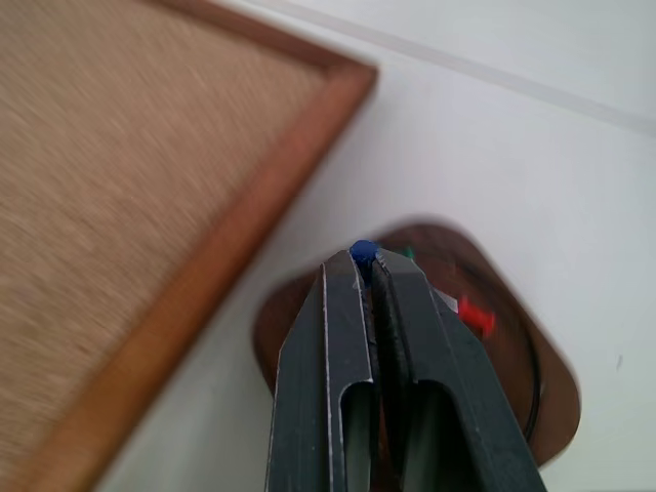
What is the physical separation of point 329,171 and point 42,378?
0.126 meters

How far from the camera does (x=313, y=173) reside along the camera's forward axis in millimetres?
167

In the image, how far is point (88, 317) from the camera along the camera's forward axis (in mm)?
134

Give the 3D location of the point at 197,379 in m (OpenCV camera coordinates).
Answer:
(-0.040, 0.044, 0.131)

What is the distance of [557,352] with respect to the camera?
141 mm

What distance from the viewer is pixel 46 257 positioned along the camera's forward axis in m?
0.143

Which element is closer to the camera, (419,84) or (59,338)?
(59,338)

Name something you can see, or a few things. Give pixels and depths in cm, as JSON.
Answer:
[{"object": "tray", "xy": [513, 350], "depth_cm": 13.2}, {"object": "blue pin", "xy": [361, 249], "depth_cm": 9.4}]

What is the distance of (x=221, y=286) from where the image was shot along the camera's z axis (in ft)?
0.460

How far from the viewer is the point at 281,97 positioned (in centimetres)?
18.8

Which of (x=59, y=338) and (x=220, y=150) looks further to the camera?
(x=220, y=150)

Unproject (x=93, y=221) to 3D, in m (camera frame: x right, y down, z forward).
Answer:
(-0.086, -0.009, 0.152)

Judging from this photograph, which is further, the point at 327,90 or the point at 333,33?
the point at 333,33

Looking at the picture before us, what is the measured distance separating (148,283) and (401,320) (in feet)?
0.346

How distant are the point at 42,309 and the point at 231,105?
4.43 inches

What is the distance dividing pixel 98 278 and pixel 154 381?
4.4 centimetres

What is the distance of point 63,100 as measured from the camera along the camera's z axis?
0.597 feet

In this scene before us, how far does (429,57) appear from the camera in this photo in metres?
0.213
